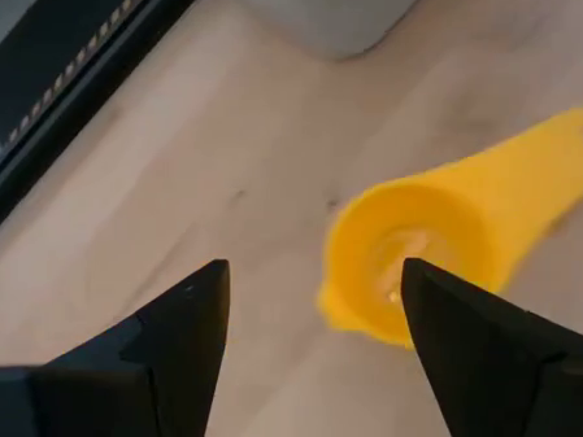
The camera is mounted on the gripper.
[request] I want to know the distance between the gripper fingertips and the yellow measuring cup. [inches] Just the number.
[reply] 3.0
